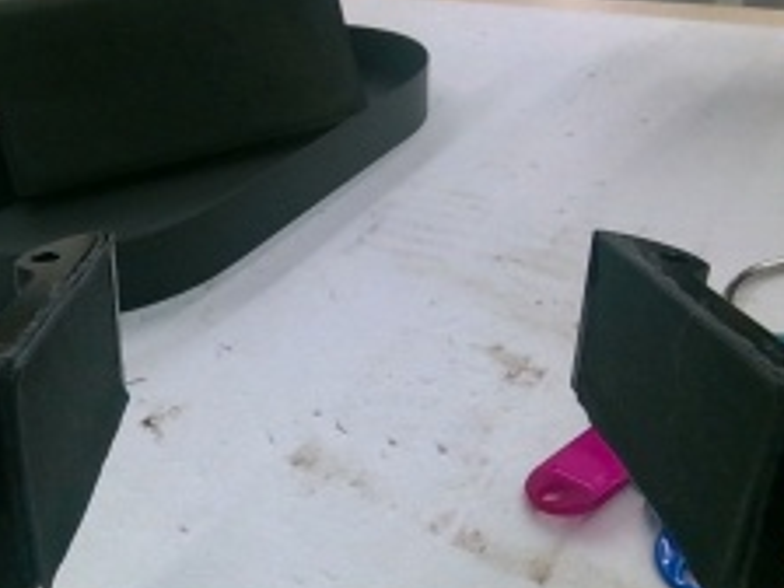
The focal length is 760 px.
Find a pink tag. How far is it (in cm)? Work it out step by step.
Position in the image: (579, 477)
Edge pixels: (556, 456), (595, 506)
Apparent size = √((595 - 556)² + (506 - 456)²) = 63 px
True size ≈ 1.6 cm
Distance from the camera = focal length · true size / apparent size = 760 · 1.6 / 63 = 19.3 cm
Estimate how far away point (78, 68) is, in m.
0.365
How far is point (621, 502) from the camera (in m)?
0.194
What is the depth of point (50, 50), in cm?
36.0
